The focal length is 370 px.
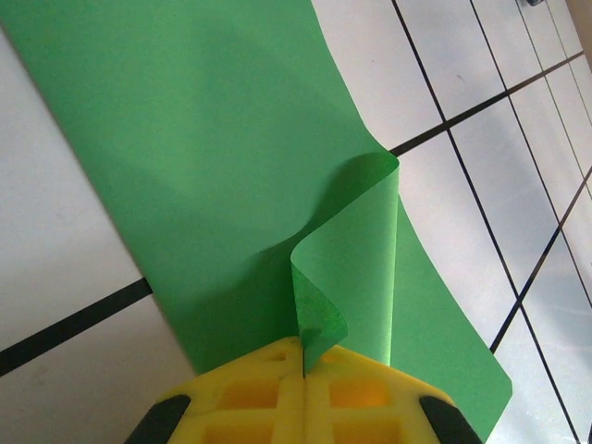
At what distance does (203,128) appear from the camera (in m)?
0.098

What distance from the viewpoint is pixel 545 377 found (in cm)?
19.3

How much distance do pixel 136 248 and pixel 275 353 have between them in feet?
0.128

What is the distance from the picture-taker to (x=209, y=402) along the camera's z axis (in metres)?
0.063

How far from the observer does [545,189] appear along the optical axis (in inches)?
9.95

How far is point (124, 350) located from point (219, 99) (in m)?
0.069

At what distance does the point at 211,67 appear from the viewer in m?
0.104

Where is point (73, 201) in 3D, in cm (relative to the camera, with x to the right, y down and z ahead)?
(-4.6, -0.5, 7.6)

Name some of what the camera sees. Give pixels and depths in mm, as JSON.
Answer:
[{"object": "green paper", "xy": [214, 166], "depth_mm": 98}]

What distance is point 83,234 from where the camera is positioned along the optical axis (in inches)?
2.99

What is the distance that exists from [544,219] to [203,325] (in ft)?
0.797

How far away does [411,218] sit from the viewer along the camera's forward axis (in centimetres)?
14.7

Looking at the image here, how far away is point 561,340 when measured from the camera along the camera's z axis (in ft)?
0.713

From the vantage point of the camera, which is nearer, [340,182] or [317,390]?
[317,390]

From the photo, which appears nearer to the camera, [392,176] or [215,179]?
[215,179]

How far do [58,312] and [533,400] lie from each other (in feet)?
0.688

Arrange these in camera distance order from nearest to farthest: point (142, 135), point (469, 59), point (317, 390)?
point (317, 390) → point (142, 135) → point (469, 59)

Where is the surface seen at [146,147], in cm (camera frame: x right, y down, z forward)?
(-3.5, -1.8, 8.7)
